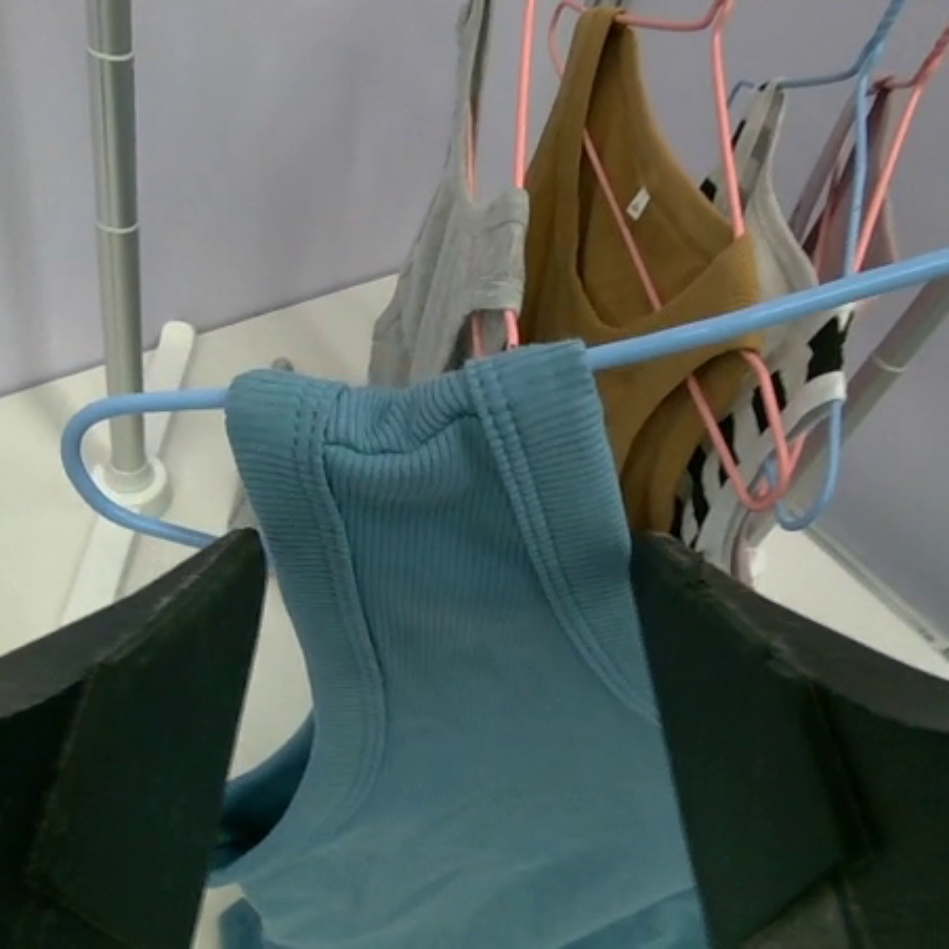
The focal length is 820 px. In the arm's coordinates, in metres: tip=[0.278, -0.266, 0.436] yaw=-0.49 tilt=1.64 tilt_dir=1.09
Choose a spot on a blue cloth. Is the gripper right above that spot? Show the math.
Blue cloth: at (469, 796)
Spot straight below the gripper: (414, 668)
Gap right in the image ~ 0.024 m
Gap up in the image ~ -0.007 m
Image right, in the arm's axes = (cos(yaw), sin(yaw)) = (cos(-0.49), sin(-0.49)) = (0.882, -0.471)
Image up, in the arm's axes = (-sin(yaw), cos(yaw)) = (0.471, 0.882)
Move = gap right * image right + gap up * image up = 0.024 * (0.882, -0.471) + (-0.007) * (0.471, 0.882) = (0.018, -0.017) m
Target = tip + move = (0.278, -0.266) + (0.018, -0.017) = (0.296, -0.283) m
Length of the move = sqrt(0.018**2 + (-0.017)**2) = 0.025 m
Lined up (within 0.02 m)? 0.025 >= 0.02, so no
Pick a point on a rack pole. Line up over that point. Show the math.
Rack pole: at (118, 307)
Spot straight below the gripper: (414, 668)
Gap right in the image ~ -0.167 m
Gap up in the image ~ 0.319 m
Image right, in the arm's axes = (cos(yaw), sin(yaw)) = (cos(-0.49), sin(-0.49)) = (0.882, -0.471)
Image up, in the arm's axes = (-sin(yaw), cos(yaw)) = (0.471, 0.882)
Move = gap right * image right + gap up * image up = -0.167 * (0.882, -0.471) + 0.319 * (0.471, 0.882) = (0.003, 0.360) m
Target = tip + move = (0.278, -0.266) + (0.003, 0.360) = (0.281, 0.094) m
Length of the move = sqrt(0.003**2 + 0.360**2) = 0.360 m
Already lined up (within 0.02 m)? 0.360 >= 0.02, so no
